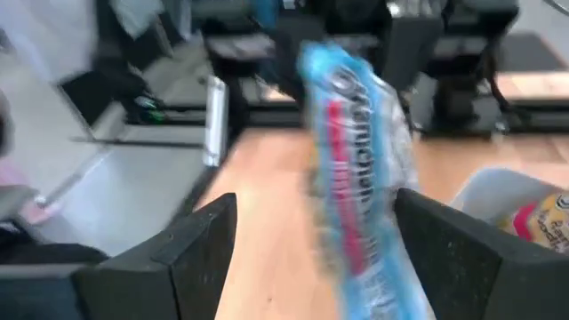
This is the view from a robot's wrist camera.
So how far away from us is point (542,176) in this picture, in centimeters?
34.7 cm.
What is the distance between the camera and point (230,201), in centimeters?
9.7 cm.
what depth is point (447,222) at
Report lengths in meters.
0.077 m.
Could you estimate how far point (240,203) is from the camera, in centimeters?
39.9 cm.
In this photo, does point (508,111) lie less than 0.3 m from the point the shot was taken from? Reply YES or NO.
NO.
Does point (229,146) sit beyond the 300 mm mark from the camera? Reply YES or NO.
YES.
